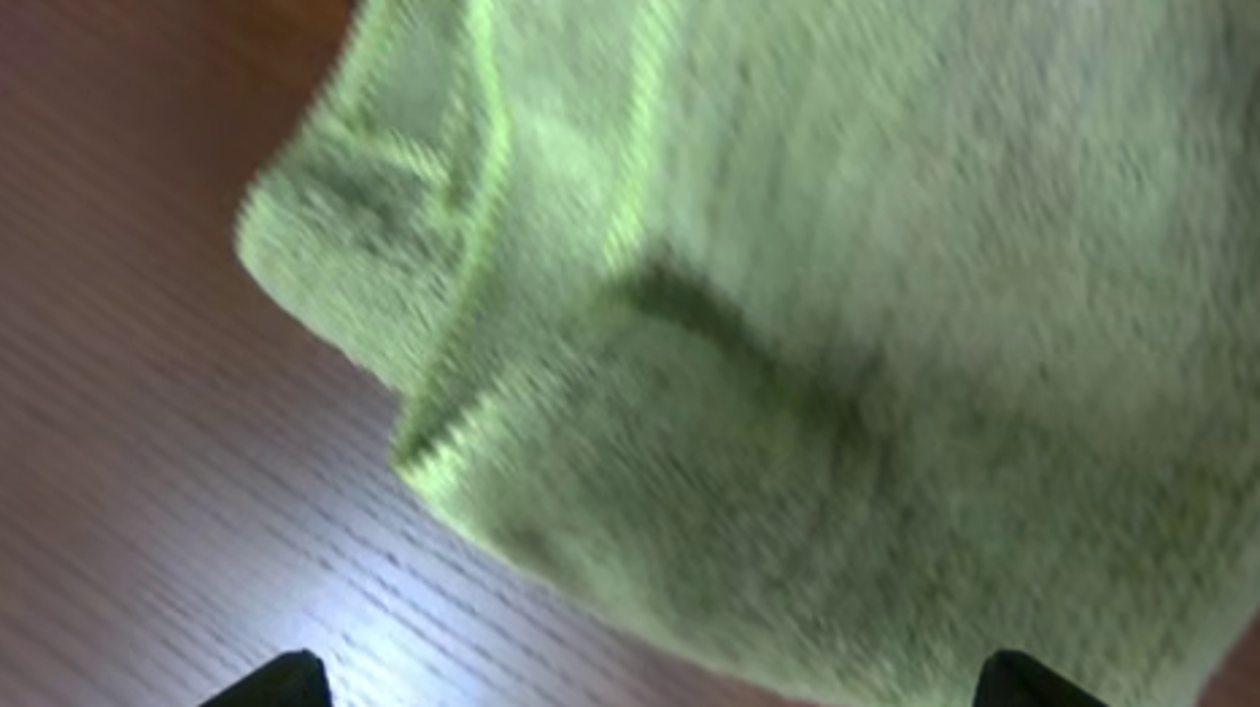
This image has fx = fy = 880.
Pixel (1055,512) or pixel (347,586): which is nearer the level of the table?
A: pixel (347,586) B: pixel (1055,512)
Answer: A
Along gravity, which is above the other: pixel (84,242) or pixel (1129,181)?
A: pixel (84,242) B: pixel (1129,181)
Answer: B
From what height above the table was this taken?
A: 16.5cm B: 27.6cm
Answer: A
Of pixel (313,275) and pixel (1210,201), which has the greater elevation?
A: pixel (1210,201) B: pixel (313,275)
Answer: A
